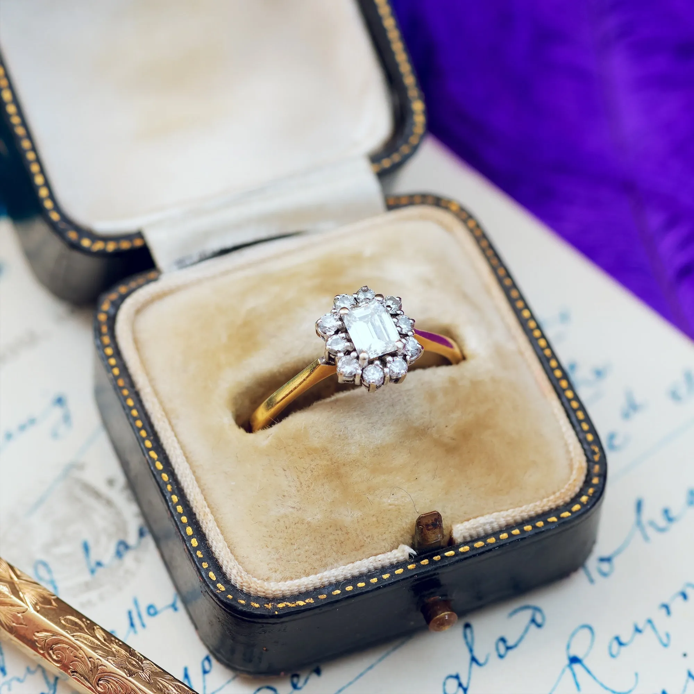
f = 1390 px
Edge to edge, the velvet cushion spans 0.044 metres.
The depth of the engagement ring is 0.129 metres.
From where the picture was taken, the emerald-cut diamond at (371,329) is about 0.131 metres away.
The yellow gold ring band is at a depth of 0.131 metres.
